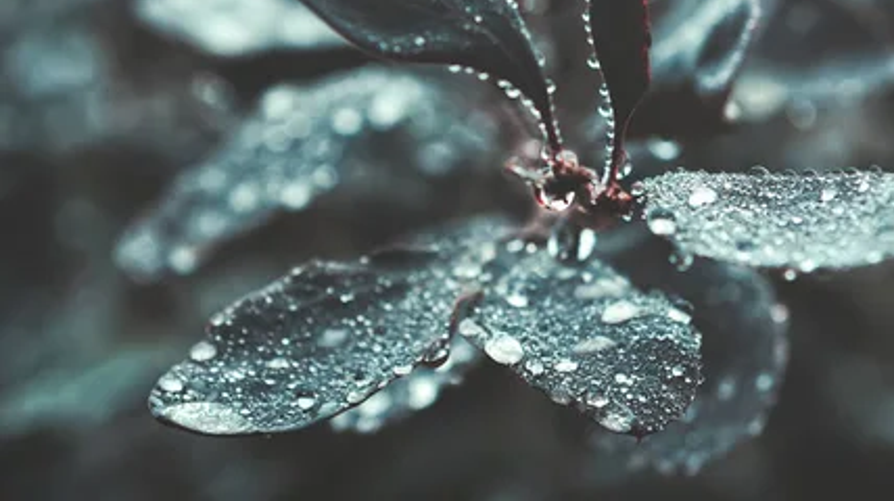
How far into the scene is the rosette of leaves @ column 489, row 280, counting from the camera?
0.098 m
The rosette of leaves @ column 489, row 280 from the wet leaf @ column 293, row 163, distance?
0.021 m
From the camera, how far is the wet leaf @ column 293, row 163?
0.113 m
